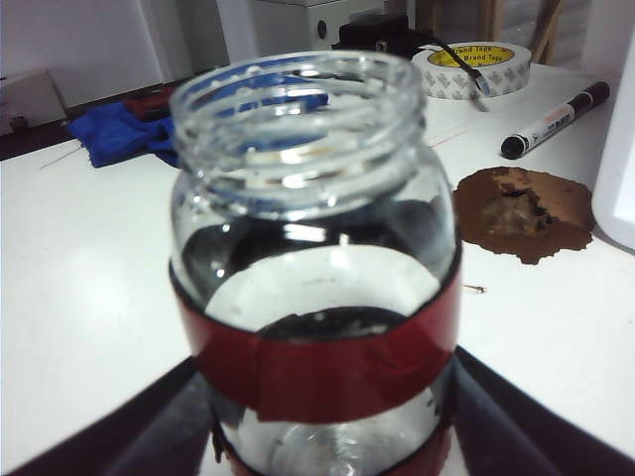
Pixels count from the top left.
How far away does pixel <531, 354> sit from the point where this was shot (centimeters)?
18.1 cm or so.
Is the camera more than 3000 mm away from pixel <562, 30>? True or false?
false
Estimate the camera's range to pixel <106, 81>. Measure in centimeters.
Roughly 323.6 cm.
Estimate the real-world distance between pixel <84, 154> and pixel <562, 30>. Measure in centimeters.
Close to 193.8 cm.
